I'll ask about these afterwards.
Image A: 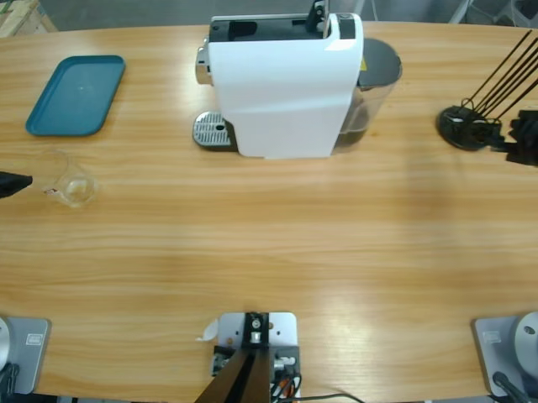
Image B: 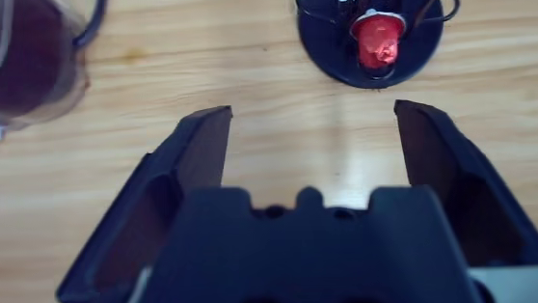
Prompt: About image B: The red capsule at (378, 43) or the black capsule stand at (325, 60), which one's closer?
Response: the red capsule

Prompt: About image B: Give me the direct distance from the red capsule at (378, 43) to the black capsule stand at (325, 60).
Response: 4.8 cm

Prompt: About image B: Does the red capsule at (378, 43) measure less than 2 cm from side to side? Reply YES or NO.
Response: NO

